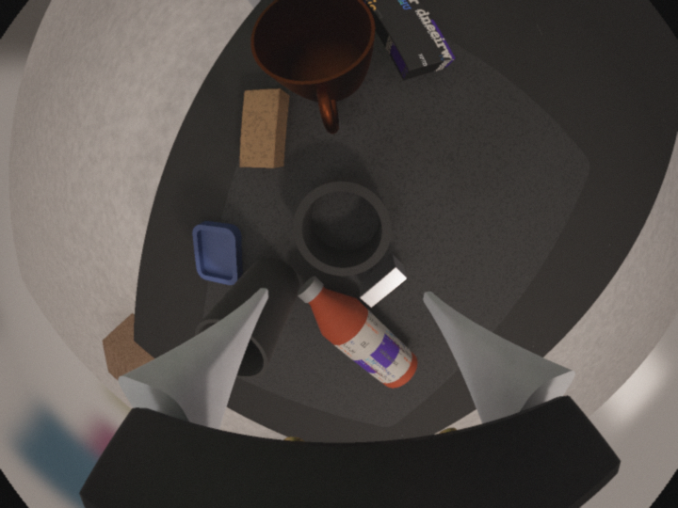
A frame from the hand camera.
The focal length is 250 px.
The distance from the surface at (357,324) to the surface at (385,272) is 65 millimetres.
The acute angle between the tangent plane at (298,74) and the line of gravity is 90 deg.
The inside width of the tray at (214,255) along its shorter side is 51 millimetres.
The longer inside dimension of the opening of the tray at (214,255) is 65 millimetres.
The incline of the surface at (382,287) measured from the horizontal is 1 deg.
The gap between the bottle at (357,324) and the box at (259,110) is 126 millimetres.
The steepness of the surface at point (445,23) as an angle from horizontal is 0 deg.
